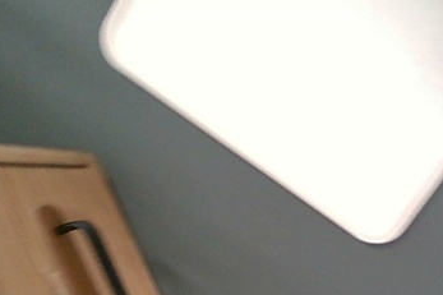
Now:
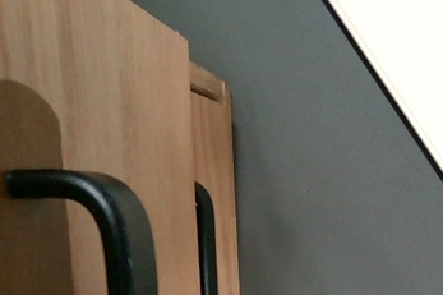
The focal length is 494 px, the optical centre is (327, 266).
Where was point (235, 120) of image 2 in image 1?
[105, 175]
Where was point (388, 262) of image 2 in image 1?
[239, 229]
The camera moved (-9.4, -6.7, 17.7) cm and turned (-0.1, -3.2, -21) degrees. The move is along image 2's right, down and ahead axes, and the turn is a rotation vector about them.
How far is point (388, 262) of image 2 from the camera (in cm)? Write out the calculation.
Same point in image 1: (239, 229)
Lens distortion: small
Corrected for the turn = (239, 229) rotated by (0.1, 3.2, 21) degrees = (286, 205)
Shift in x = 286 - 388 = -102 px
Pixels from centre = 286 - 327 = -41 px
Depth = (focal length * move right - pixels from centre * move ahead) / shift = (494 * (-9.4) - (-41) * 17.7) / (-102) = (-4643.6 - (-725.7)) / (-102) = -3917.9 / (-102) = 38.4 cm
